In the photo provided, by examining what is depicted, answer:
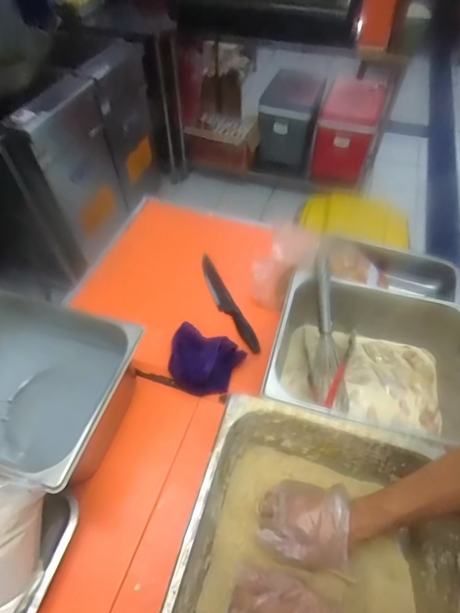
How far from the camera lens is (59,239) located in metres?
1.484

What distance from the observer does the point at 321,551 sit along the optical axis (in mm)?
465

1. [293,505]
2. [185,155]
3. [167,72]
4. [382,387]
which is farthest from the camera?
[185,155]

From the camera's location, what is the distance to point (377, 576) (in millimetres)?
520

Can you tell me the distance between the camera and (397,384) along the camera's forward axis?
666 mm

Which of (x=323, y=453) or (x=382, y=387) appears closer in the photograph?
(x=323, y=453)

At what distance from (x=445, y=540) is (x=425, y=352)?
335 millimetres

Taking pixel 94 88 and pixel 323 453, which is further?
pixel 94 88

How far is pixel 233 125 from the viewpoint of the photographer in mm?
2066

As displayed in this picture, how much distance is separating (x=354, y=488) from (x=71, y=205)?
1.343 meters

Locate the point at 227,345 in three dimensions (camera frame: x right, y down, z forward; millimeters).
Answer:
(-4, 76, 710)

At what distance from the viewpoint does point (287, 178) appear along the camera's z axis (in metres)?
2.391

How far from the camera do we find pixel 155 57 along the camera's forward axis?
1.698 metres

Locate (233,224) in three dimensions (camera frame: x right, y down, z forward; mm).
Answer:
(9, -223, 991)

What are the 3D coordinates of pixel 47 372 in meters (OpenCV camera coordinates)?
(-0.337, 0.122, 0.677)

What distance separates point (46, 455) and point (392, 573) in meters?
0.541

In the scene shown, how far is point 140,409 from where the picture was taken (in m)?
0.656

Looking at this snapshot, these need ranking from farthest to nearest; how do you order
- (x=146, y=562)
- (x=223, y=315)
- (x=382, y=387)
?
(x=223, y=315)
(x=382, y=387)
(x=146, y=562)

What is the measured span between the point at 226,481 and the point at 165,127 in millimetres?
1924

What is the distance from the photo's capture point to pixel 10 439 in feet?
1.885

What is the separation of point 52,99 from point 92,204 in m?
0.402

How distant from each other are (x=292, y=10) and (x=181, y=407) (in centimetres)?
166.8

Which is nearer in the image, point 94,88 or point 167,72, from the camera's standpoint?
point 94,88
